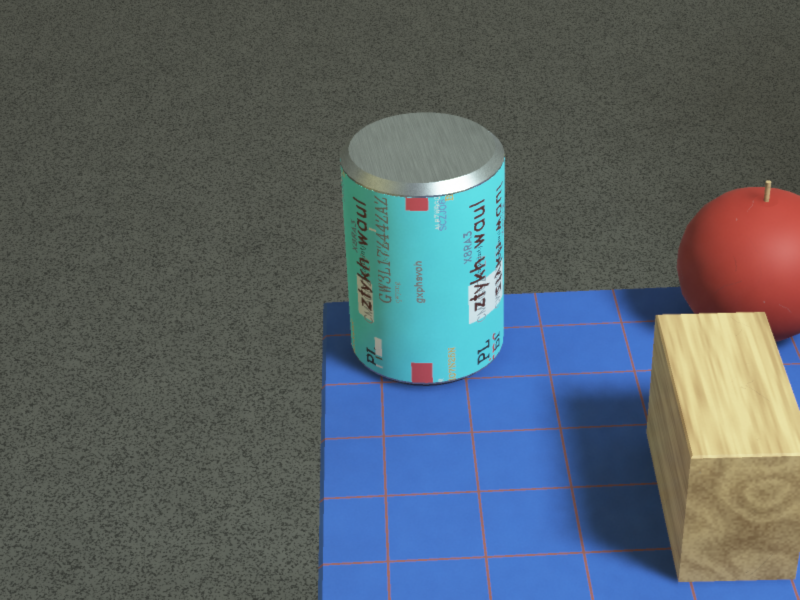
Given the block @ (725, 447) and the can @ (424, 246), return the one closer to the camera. Weighing the block @ (725, 447) against the can @ (424, 246) for camera distance, the nearer is the block.
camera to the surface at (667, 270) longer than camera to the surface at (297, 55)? nope
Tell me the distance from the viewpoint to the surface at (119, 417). The surface at (119, 417) sits 214.2 centimeters from the camera.
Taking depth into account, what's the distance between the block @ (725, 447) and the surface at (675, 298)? In the real scene, the block @ (725, 447) and the surface at (675, 298) are separated by 20.6 centimeters, point to point.
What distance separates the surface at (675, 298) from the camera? The depth of the surface at (675, 298) is 76.2 centimeters.
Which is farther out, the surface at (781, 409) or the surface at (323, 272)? Out of the surface at (781, 409) and the surface at (323, 272), the one further from the camera is the surface at (323, 272).
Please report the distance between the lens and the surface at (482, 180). In camera coordinates, the surface at (482, 180) has a depth of 65.4 centimeters.
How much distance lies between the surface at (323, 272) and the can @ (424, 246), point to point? The distance of the surface at (323, 272) from the can @ (424, 246) is about 178.1 centimeters.
